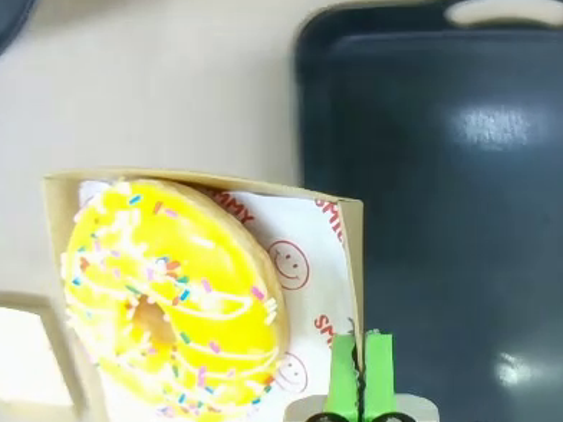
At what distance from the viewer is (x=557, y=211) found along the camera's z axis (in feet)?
1.096

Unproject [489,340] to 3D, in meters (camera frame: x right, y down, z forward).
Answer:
(0.162, 0.103, 0.378)

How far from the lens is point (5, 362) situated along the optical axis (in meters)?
0.526

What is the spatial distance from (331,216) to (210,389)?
68 millimetres

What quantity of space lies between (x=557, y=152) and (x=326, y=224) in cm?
25.2

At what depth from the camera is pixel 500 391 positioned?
15.36 inches

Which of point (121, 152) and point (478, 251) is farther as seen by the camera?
point (121, 152)

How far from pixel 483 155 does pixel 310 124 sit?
0.121 metres

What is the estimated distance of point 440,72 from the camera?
1.075 feet

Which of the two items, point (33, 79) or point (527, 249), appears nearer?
point (527, 249)

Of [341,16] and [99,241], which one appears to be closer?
[99,241]

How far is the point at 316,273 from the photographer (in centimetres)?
15.3

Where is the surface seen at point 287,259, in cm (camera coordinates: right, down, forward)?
(0.2, 1.4, 15.6)

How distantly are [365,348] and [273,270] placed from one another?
3.7 cm

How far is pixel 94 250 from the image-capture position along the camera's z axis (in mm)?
159

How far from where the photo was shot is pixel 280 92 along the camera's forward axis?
0.365 m

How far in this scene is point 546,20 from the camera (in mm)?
296
